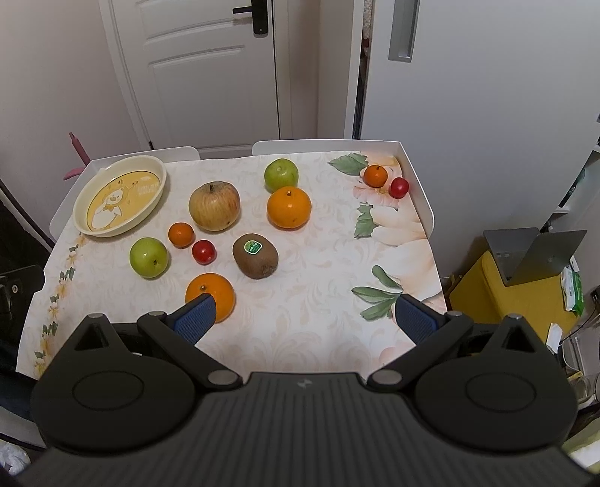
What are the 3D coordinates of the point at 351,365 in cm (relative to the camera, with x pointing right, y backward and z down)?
(5.2, -27.6, 14.3)

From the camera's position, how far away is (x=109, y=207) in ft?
1.381

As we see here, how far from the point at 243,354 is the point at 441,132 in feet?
1.894

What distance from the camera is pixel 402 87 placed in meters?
0.462

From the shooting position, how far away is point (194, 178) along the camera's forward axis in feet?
1.533

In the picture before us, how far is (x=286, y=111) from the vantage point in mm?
1306

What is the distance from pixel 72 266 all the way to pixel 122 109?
119.3cm

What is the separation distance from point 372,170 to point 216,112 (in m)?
1.130

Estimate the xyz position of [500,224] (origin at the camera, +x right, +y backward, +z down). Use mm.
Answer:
(694, -809, -31)

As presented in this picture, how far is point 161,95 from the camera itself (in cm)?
116.5

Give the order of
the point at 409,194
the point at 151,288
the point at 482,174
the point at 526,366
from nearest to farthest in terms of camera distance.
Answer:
1. the point at 526,366
2. the point at 151,288
3. the point at 409,194
4. the point at 482,174

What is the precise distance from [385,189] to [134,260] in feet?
1.301

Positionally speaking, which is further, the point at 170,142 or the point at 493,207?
the point at 170,142

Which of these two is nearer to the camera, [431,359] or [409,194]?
[431,359]

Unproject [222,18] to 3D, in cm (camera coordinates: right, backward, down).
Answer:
(-34.8, -90.2, -92.3)

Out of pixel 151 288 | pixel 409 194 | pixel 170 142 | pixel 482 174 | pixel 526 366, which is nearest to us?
pixel 526 366

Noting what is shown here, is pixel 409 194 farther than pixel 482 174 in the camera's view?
No

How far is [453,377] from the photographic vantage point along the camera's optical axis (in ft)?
0.170

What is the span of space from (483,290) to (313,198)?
68.0cm

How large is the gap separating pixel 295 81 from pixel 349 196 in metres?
0.988

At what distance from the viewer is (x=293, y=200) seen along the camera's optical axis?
1.214 ft

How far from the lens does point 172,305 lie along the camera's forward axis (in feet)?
1.040

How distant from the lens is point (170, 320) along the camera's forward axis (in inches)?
3.66
